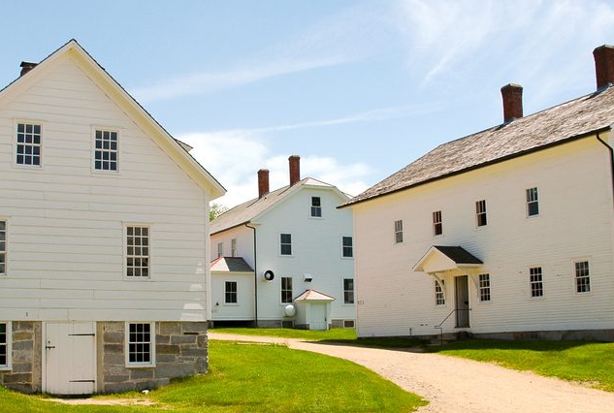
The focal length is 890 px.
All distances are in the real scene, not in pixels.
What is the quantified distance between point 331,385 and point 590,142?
44.6ft

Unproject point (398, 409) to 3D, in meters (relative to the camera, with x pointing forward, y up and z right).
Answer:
(19.54, -4.47, 2.00)

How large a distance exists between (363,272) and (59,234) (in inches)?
780

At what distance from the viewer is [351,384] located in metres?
21.8

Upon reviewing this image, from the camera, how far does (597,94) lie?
3482cm

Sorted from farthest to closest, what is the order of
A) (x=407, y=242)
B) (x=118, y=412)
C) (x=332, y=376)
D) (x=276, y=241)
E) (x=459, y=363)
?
(x=276, y=241), (x=407, y=242), (x=459, y=363), (x=332, y=376), (x=118, y=412)

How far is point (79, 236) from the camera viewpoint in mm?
24009

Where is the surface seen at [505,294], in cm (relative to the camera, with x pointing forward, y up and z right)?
(3312, -326, 736)

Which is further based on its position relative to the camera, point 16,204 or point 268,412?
point 16,204

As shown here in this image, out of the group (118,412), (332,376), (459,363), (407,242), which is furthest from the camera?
(407,242)

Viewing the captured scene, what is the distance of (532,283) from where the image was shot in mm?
32041

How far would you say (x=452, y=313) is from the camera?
35.6 meters

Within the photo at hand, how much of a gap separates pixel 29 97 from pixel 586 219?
18.2 m

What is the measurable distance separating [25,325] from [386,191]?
803 inches

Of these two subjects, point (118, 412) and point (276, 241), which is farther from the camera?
point (276, 241)

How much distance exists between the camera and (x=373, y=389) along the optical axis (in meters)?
21.4

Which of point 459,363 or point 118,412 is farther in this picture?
point 459,363

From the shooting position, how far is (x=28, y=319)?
2316 centimetres

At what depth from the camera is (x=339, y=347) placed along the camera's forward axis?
112 feet

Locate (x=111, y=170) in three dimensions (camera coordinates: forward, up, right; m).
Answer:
(24.79, 1.02, -5.50)

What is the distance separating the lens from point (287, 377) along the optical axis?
22886 millimetres

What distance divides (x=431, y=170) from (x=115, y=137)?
17.7 m

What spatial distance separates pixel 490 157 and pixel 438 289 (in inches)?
230
